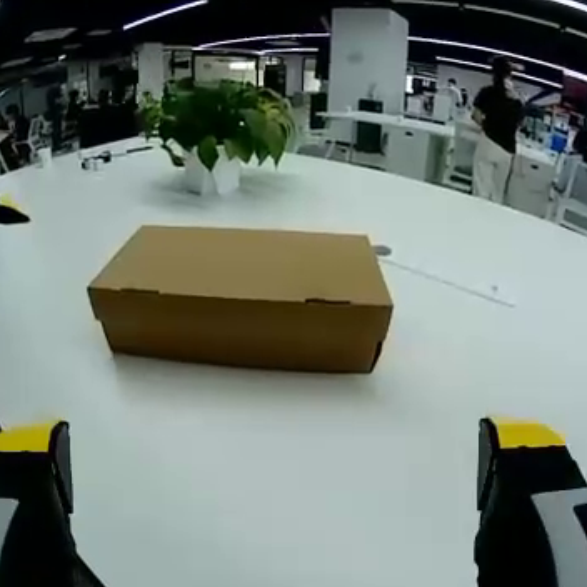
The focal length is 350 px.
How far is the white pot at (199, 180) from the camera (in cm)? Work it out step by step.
Physical size ≈ 13.3 cm
Edges: (185, 171), (239, 171)
Size in pixels = 239 - 185 = 54 px
Depth = focal length * physical size / size in pixels = 350 * 13.3 / 54 = 86.2 cm
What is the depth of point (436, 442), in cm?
26.9
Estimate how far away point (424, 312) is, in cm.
44.4
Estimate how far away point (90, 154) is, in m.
1.47
